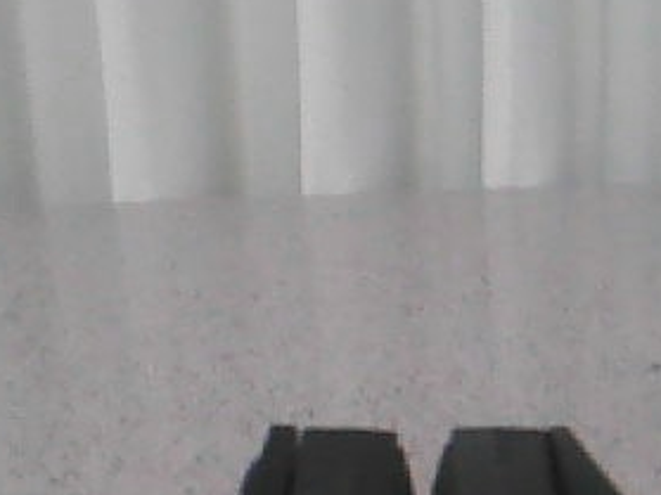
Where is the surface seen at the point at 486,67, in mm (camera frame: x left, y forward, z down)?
(-106, 782, -122)

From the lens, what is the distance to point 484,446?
11.4 cm

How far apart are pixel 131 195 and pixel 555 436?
72.8cm

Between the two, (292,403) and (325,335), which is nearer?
(292,403)

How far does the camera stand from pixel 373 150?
808 millimetres

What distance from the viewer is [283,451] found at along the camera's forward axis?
111 millimetres

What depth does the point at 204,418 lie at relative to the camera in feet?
1.48

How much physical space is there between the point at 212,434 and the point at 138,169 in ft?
1.34

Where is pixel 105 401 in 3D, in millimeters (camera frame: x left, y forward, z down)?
(89, 475, 61)

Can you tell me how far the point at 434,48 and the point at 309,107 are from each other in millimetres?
96

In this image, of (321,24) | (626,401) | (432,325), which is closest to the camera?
(626,401)

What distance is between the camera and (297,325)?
54.6cm

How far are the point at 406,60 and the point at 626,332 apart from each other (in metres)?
0.34

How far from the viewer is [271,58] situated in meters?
0.80

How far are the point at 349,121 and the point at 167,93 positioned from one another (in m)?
0.13

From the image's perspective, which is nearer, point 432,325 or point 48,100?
point 432,325

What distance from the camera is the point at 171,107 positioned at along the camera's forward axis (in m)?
0.81

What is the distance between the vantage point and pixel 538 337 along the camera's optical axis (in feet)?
1.67

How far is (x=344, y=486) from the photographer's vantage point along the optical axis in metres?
0.10

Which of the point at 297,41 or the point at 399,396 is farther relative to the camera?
the point at 297,41

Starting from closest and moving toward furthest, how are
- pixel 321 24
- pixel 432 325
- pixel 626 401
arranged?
pixel 626 401 → pixel 432 325 → pixel 321 24

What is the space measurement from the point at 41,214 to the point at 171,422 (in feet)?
1.30

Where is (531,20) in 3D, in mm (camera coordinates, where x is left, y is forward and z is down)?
(-134, 766, -152)
